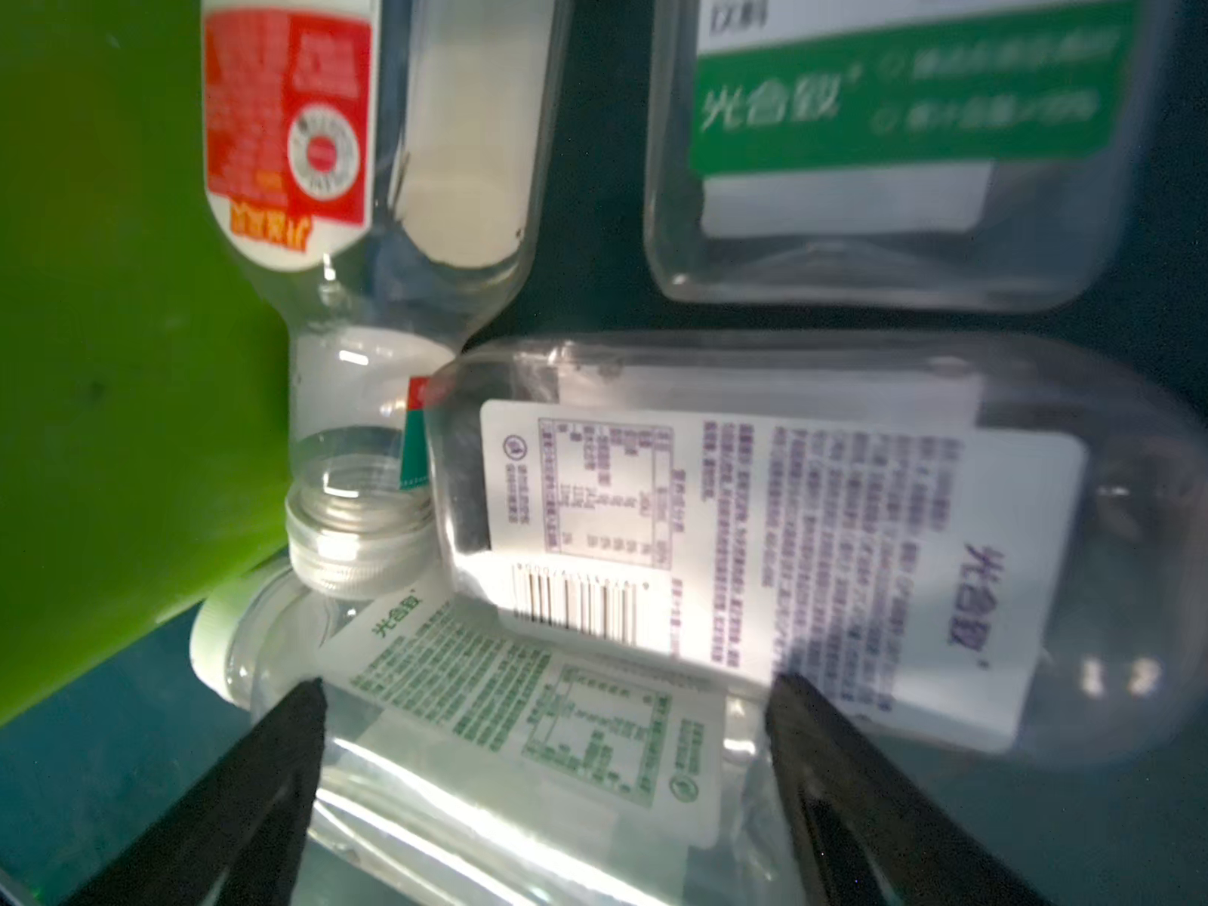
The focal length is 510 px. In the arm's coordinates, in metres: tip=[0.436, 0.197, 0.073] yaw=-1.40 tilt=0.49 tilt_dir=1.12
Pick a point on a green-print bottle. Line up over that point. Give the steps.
Green-print bottle: pixel (510, 728)
Spot straight below the gripper: (539, 687)
Error right in the picture: about -0.004 m
Error up in the picture: about -0.005 m
Picture right, in the arm's axes = (cos(yaw), sin(yaw)) = (cos(-1.40), sin(-1.40)) = (0.170, -0.985)
Picture up, in the arm's axes = (-sin(yaw), cos(yaw)) = (0.985, 0.170)
Move = error right * picture right + error up * picture up = -0.004 * (0.170, -0.985) + (-0.005) * (0.985, 0.170) = (-0.006, 0.003) m
Goal = tip + move = (0.436, 0.197) + (-0.006, 0.003) = (0.430, 0.200) m
Length of the move = sqrt((-0.006)^2 + 0.003^2) = 0.007 m
Already lined up (within 0.02 m)? 0.007 < 0.02, so yes
